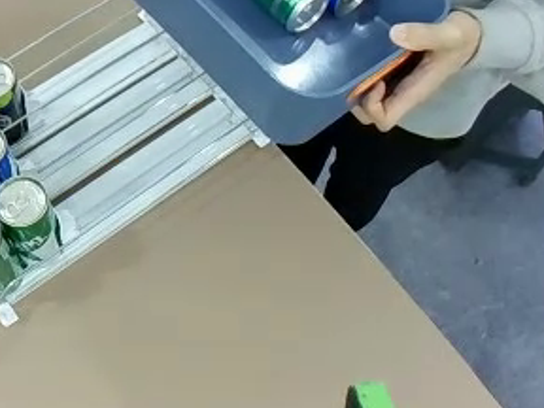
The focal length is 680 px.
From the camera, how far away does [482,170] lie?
194.0 cm

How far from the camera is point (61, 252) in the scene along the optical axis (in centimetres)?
71.3

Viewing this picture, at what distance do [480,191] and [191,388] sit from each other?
1418mm

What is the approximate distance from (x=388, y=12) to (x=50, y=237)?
1.317 feet

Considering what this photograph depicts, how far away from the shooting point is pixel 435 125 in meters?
0.852

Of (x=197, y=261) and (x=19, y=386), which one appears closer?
(x=19, y=386)

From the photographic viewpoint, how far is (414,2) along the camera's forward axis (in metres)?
0.605

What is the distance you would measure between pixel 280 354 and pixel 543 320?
52.30 inches

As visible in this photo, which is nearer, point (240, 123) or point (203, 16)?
point (203, 16)

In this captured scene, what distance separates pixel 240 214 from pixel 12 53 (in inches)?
14.11

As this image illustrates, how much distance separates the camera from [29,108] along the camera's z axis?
0.777 m

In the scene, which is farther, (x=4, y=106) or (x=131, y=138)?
(x=131, y=138)

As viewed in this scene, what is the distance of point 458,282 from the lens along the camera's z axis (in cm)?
180.1

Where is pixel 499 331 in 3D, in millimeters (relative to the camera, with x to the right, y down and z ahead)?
(629, 340, 1771)

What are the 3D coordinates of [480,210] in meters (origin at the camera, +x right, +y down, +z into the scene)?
(0.600, 0.018, 1.891)

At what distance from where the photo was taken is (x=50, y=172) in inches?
29.61

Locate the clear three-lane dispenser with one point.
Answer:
[133,104]

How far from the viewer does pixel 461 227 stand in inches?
73.22
